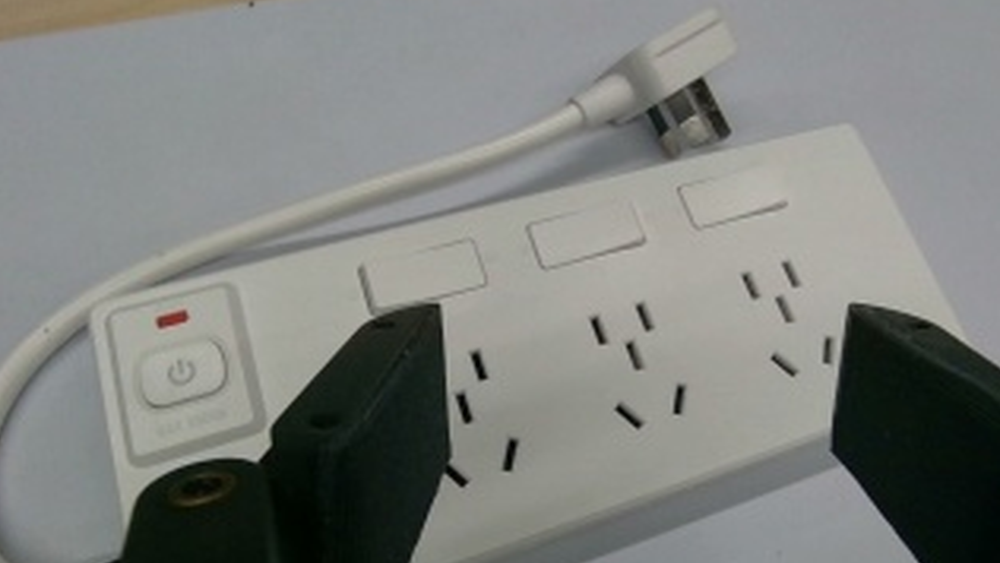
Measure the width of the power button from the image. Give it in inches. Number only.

0.5

